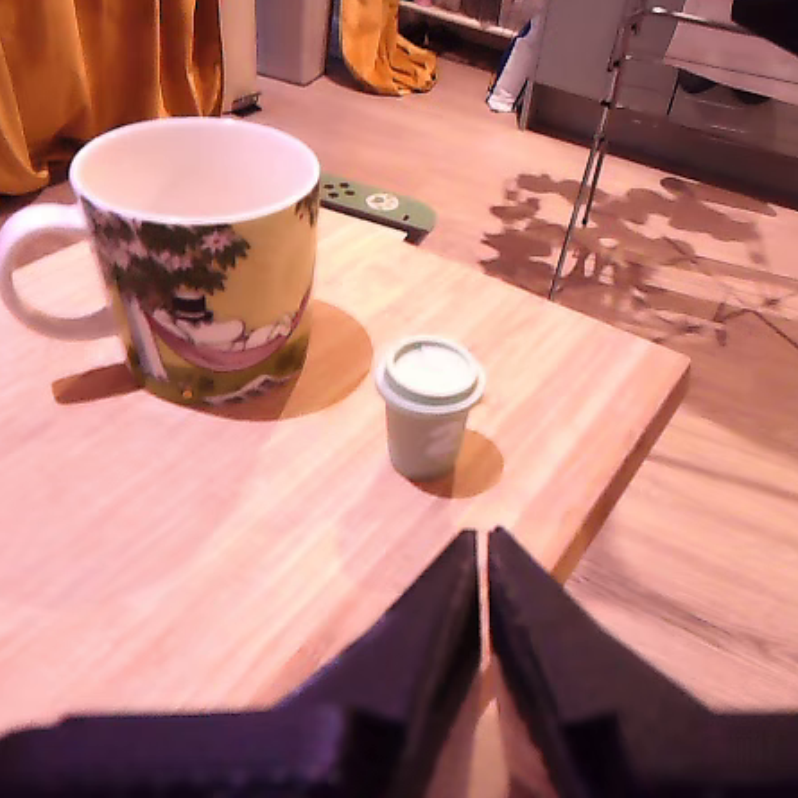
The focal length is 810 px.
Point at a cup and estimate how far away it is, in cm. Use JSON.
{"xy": [189, 300], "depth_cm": 26.6}
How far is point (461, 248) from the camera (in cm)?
183.5
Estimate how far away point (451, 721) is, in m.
0.089
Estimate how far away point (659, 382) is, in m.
0.339
